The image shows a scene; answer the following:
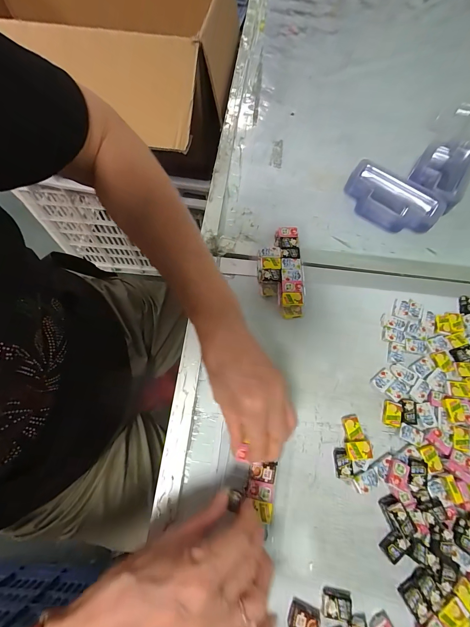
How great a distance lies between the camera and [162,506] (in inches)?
10.78

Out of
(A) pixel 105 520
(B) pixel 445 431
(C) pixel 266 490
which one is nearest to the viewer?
(C) pixel 266 490

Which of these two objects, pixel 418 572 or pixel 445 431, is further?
pixel 445 431

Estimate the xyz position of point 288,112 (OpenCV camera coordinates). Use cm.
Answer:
(10.3, -38.2, 52.6)

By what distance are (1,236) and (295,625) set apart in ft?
1.47

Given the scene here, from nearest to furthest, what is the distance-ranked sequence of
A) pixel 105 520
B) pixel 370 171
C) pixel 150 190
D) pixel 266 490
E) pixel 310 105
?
pixel 150 190 < pixel 266 490 < pixel 105 520 < pixel 370 171 < pixel 310 105

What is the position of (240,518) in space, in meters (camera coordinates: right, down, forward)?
(0.005, 0.163, 0.219)

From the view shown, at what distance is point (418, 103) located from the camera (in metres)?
0.59

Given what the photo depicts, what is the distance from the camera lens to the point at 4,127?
206 mm

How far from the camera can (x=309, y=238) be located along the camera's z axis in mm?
407

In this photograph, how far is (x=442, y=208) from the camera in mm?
399

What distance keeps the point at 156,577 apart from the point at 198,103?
25.16 inches

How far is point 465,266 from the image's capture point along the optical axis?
1.327 ft

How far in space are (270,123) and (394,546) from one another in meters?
0.63

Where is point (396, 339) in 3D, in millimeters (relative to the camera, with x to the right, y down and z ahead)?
(203, 32, 346)

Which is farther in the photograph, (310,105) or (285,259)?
(310,105)

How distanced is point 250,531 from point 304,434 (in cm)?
11.7

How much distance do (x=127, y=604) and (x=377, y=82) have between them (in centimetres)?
86.0

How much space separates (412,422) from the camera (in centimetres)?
31.1

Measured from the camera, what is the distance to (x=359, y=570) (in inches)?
10.35

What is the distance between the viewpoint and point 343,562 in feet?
0.87

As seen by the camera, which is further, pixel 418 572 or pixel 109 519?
pixel 109 519

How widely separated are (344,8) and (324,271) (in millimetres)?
806
